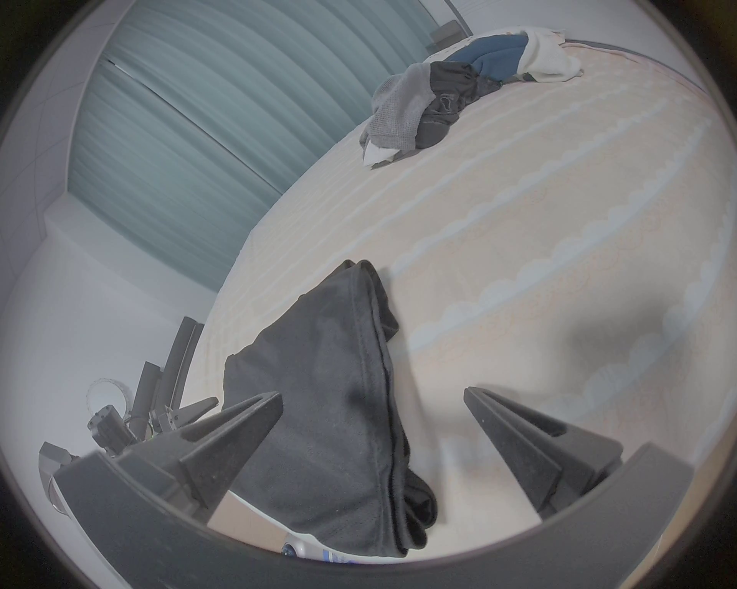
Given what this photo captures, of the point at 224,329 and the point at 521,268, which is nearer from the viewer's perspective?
the point at 521,268

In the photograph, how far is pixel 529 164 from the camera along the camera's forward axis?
0.437 ft

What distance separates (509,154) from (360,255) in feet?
0.657

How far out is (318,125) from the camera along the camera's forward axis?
1.084 meters

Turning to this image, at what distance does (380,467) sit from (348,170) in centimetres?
54.8

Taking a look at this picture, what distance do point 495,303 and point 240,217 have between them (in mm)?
1977

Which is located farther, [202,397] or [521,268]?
[202,397]

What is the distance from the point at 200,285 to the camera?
2017 millimetres

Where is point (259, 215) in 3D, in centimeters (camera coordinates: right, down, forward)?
(-94.9, -68.9, 153.6)

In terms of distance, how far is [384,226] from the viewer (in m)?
0.226

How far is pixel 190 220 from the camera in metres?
1.407

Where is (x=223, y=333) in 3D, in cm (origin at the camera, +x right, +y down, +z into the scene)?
(-42.1, 11.2, 49.5)

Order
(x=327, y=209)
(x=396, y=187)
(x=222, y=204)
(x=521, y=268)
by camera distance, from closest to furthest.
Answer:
1. (x=521, y=268)
2. (x=396, y=187)
3. (x=327, y=209)
4. (x=222, y=204)

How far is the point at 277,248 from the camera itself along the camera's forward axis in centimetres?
49.8

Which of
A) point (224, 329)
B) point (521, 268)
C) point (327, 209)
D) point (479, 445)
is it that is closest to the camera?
point (479, 445)

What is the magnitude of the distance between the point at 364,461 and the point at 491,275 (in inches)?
5.64

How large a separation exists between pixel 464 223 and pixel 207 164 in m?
1.892

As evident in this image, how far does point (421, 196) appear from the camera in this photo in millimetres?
210

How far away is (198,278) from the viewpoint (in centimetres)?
193.6

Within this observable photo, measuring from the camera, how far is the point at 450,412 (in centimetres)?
9.8

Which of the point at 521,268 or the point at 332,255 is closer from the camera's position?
the point at 521,268

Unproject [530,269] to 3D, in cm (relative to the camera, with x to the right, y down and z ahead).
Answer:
(10.2, -1.6, 10.4)

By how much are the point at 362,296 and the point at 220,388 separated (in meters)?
0.410
